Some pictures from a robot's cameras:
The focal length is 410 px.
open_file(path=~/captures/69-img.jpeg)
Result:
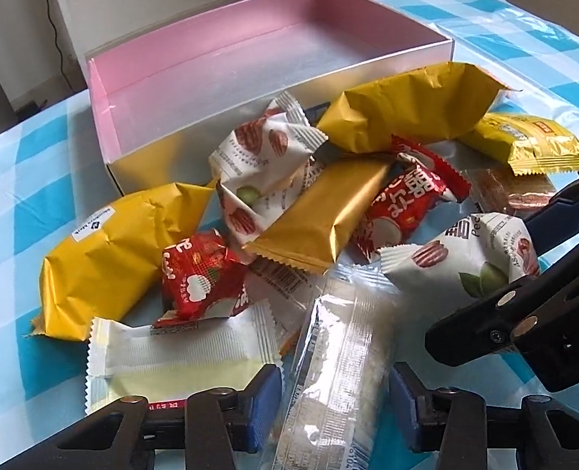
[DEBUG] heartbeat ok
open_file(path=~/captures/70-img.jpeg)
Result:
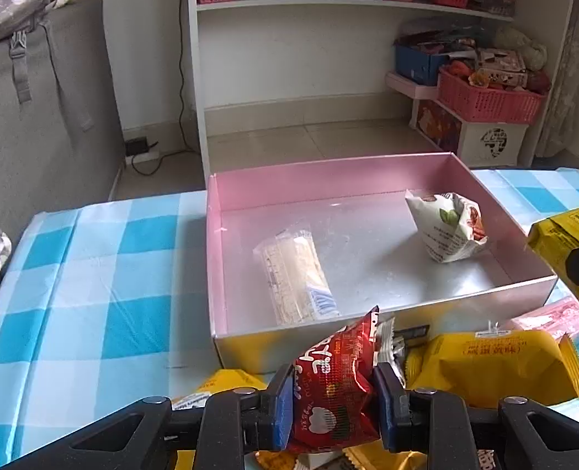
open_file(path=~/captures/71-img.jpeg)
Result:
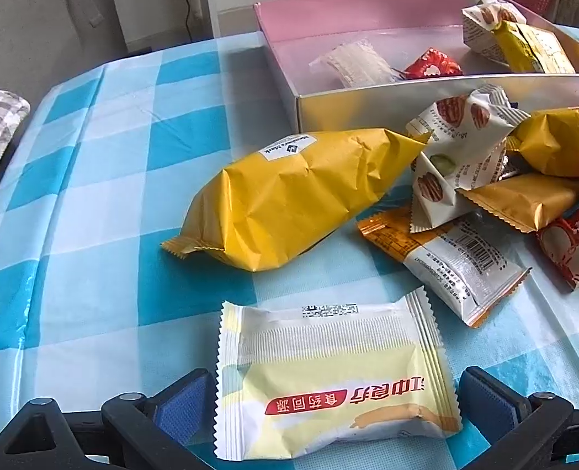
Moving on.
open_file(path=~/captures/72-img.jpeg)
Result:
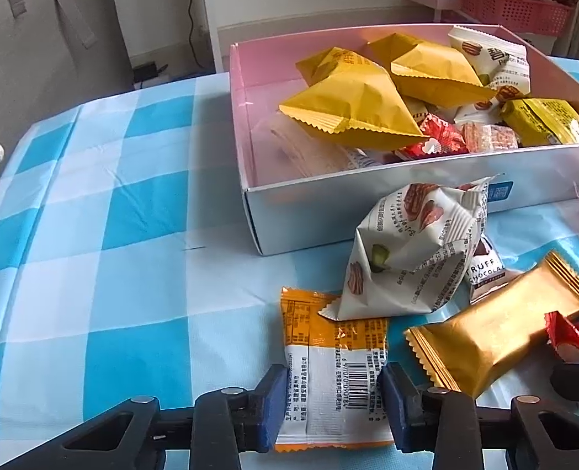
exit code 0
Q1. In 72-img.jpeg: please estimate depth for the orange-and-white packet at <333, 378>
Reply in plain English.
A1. The camera is separated from the orange-and-white packet at <333, 378> by 14.6 cm.

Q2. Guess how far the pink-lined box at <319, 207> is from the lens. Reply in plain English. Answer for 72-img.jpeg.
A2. The pink-lined box at <319, 207> lies at roughly 19.5 cm from the camera.

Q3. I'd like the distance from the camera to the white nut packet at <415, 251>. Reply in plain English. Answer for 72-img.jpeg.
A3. The camera is separated from the white nut packet at <415, 251> by 15.3 cm.

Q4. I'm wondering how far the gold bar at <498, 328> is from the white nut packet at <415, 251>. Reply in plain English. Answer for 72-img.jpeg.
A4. As the crow flies, the white nut packet at <415, 251> to the gold bar at <498, 328> is 5.3 cm.

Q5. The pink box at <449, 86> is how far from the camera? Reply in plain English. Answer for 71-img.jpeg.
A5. The z-distance from the camera to the pink box at <449, 86> is 21.0 cm.

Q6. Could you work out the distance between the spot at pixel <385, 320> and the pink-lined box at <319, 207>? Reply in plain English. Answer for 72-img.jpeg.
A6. The distance from the spot at pixel <385, 320> to the pink-lined box at <319, 207> is 6.2 cm.

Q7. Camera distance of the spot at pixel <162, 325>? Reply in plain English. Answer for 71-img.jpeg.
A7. Seen from the camera, the spot at pixel <162, 325> lies at a depth of 17.3 cm.

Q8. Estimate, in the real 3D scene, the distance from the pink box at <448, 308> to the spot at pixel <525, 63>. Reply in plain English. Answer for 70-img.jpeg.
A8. The spot at pixel <525, 63> lies at a distance from the pink box at <448, 308> of about 105.4 cm.

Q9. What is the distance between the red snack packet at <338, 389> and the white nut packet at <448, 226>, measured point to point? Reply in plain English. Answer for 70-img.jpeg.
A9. A string stretched from the red snack packet at <338, 389> to the white nut packet at <448, 226> would measure 22.7 cm.

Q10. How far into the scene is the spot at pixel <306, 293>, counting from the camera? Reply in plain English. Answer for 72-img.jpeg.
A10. The spot at pixel <306, 293> is at a depth of 18.2 cm.

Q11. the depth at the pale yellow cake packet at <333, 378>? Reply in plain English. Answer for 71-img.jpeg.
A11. The pale yellow cake packet at <333, 378> lies at roughly 13.6 cm from the camera.

